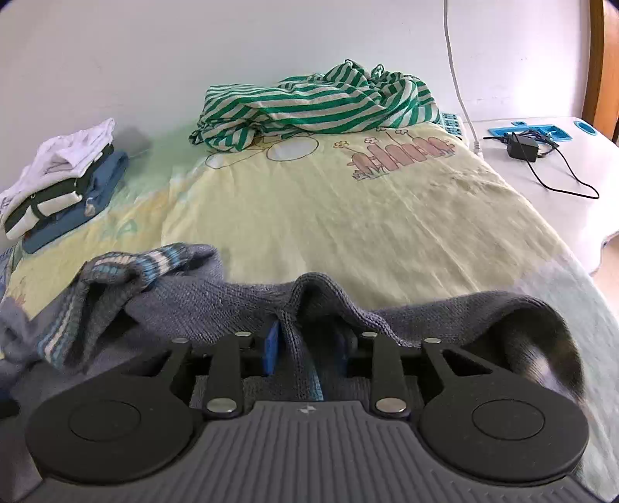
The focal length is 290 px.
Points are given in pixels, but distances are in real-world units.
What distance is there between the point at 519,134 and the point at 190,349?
2.454 feet

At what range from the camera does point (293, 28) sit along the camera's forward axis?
41.8 cm

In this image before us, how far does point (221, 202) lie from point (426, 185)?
210mm

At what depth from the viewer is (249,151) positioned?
37.2cm

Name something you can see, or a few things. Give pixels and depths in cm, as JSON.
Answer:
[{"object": "pale yellow printed bedsheet", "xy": [348, 217], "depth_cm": 24.1}]

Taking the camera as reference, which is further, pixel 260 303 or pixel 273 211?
pixel 273 211

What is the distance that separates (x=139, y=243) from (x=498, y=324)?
0.335 m

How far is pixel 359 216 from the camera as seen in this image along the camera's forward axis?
240 mm

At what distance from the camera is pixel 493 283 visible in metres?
0.169

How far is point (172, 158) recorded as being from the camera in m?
0.429

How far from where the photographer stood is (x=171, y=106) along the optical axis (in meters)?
0.475

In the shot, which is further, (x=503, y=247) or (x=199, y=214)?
(x=199, y=214)

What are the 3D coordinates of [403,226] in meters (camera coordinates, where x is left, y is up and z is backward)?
(-0.074, 0.021, -0.221)

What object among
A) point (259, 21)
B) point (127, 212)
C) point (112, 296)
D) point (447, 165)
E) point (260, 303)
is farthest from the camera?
point (259, 21)

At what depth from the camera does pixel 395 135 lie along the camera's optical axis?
12.64 inches

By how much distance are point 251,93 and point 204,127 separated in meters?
0.094

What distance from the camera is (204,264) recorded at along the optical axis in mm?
206

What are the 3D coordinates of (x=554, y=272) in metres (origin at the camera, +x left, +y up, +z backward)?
(-0.183, -0.015, -0.158)
